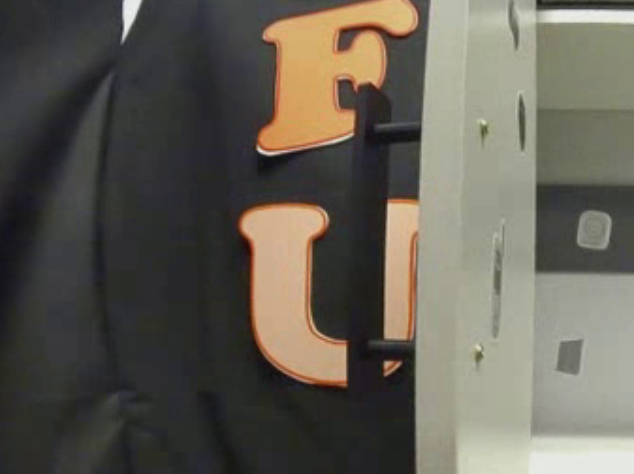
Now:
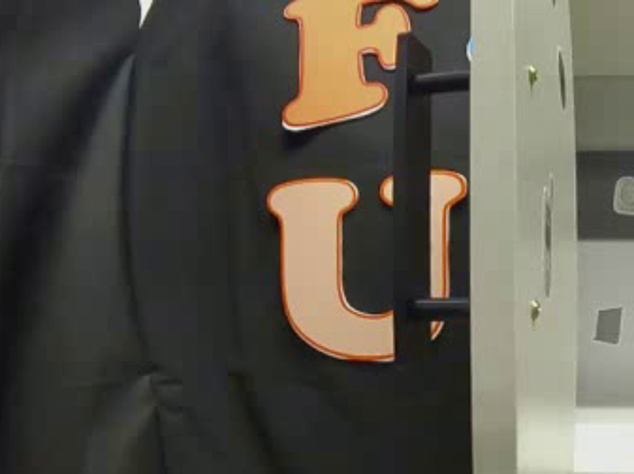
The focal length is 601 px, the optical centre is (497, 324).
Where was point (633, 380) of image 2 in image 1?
[589, 411]
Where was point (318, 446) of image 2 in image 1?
[283, 467]
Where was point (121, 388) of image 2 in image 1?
[90, 404]
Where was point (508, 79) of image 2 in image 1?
[458, 124]
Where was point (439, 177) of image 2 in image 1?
[398, 212]
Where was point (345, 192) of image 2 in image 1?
[315, 218]
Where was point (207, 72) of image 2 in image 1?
[185, 92]
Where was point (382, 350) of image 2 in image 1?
[341, 379]
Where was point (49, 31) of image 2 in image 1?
[33, 44]
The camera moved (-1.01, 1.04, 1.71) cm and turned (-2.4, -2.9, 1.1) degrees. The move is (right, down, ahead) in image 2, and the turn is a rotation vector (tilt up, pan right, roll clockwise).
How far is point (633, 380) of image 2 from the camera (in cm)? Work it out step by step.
Match in image 1: (589, 411)
Lens distortion: too large to triangulate
Depth by eye ≈ 74.6 cm
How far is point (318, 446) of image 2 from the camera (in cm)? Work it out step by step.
Match in image 1: (283, 467)
Lens distortion: too large to triangulate
Depth by eye ≈ 101.7 cm
